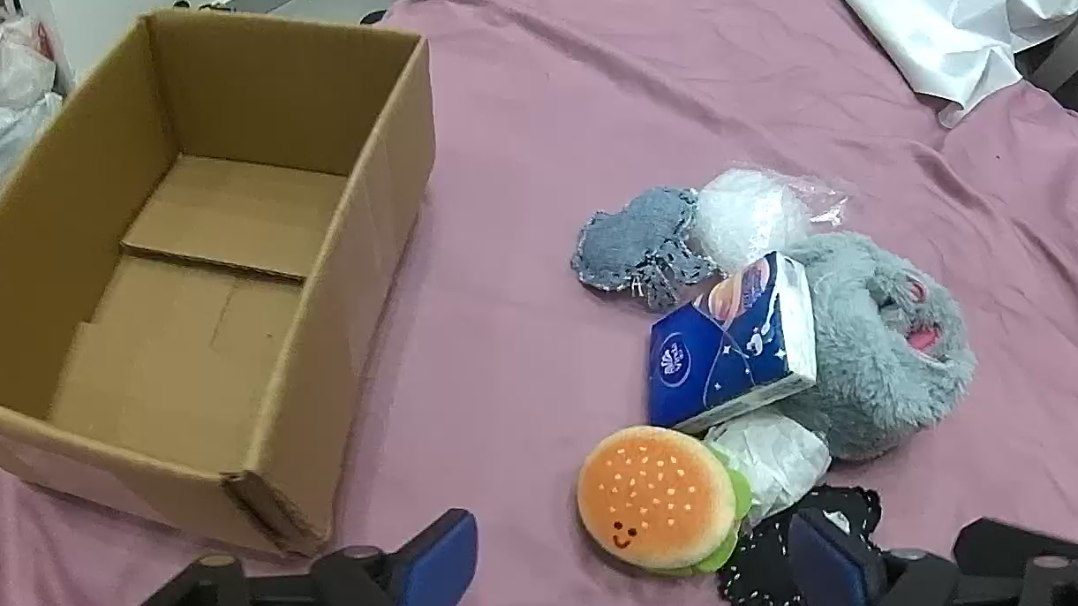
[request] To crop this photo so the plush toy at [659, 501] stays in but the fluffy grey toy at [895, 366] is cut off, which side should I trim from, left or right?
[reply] right
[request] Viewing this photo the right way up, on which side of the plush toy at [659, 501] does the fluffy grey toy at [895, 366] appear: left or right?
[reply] right
